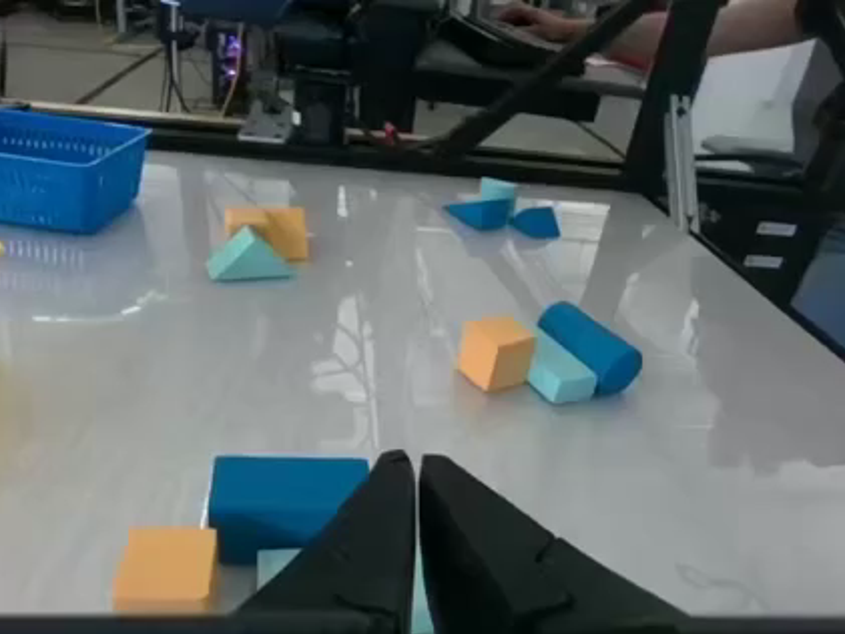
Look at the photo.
The vertical direction in the picture that takes the blue block @ (279,494) to the orange block @ (498,342) is up.
Horizontal move in the image needed to bring the pale teal block @ (560,378) to the blue block @ (279,494): left.
Best lateral move for the gripper to line up with the orange block @ (498,342): right.
